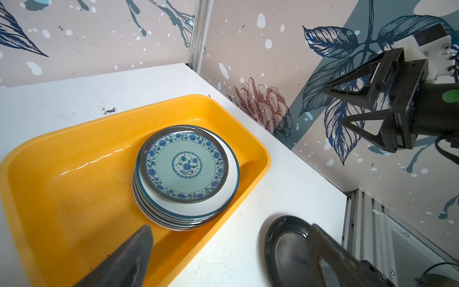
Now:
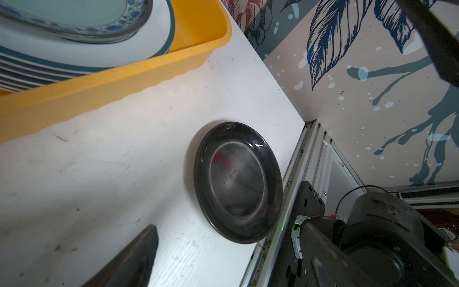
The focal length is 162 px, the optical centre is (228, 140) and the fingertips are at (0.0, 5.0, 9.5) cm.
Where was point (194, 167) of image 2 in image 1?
[265, 258]
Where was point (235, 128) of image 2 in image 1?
[286, 222]
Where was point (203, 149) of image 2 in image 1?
[268, 241]
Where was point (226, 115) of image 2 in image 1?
[277, 209]
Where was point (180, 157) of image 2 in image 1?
[253, 252]
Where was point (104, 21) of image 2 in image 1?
[202, 187]
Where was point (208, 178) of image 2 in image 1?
[276, 265]
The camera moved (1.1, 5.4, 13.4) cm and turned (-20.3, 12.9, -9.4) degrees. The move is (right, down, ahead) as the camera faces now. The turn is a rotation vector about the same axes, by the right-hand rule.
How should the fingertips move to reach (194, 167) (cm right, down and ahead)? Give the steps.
Same point in image 1: (265, 258)
Lens distortion: small, but non-square pixels can throw off triangulation
Estimated depth ≈ 18.7 cm
Right of the camera = (x − centre x) × depth / focal length = (194 − 228) × 18.7 / 162 = -3.9 cm
Down from the camera = (y − centre y) × depth / focal length = (167 − 140) × 18.7 / 162 = 3.1 cm
Offset = (right, down, depth) − fingertips = (-3.9, 3.1, 18.7) − (0.0, 5.0, 9.5) = (-3.9, -1.9, 9.2) cm
If I closed now, would that point be between the fingertips? no
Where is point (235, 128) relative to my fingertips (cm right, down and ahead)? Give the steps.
Same point in image 1: (286, 222)
Lens distortion: small, but non-square pixels can throw off triangulation
Estimated depth ≈ 23.6 cm
Right of the camera = (x − centre x) × depth / focal length = (235 − 228) × 23.6 / 162 = 1.0 cm
Down from the camera = (y − centre y) × depth / focal length = (128 − 140) × 23.6 / 162 = -1.7 cm
Offset = (right, down, depth) − fingertips = (1.0, -1.7, 23.6) − (0.0, 5.0, 9.5) = (1.0, -6.7, 14.1) cm
If I closed now, would that point be between the fingertips? no
